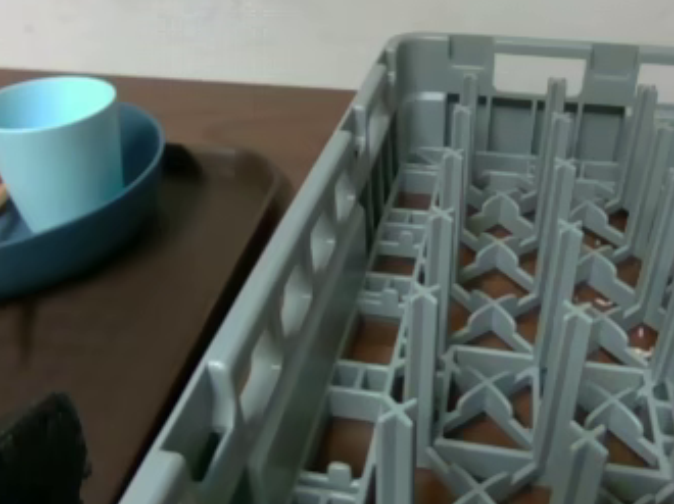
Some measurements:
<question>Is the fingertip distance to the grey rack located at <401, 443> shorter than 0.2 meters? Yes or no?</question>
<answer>Yes</answer>
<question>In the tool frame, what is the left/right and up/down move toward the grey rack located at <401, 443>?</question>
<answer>Right by 0.002 meters, down by 0.069 meters</answer>
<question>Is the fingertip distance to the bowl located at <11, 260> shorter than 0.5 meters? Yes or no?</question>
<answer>Yes</answer>
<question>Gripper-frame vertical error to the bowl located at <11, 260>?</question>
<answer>Down by 0.094 meters</answer>
